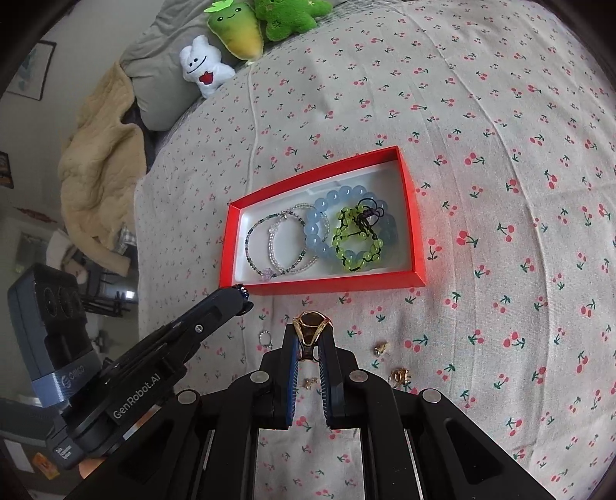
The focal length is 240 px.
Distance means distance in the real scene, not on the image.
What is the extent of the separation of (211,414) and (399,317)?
149mm

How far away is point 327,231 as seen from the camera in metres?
0.179

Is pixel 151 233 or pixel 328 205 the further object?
pixel 151 233

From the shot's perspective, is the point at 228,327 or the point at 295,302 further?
the point at 228,327

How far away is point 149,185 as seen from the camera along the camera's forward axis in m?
0.526

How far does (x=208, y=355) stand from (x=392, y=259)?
0.877 ft

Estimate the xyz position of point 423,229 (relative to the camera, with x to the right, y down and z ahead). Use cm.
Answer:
(9.2, -3.4, 17.4)

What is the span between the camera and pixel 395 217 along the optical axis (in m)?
0.150

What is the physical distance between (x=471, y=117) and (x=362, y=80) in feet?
0.473

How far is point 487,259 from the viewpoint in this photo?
5.46 inches

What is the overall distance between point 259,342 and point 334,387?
0.186 meters

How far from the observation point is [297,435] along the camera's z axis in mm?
193

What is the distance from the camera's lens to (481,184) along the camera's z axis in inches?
5.82

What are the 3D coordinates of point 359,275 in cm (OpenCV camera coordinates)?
(3.0, 0.3, 13.9)

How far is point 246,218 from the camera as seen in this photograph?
0.240m

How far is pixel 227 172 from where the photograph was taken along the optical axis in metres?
0.328

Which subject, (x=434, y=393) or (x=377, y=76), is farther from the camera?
(x=377, y=76)
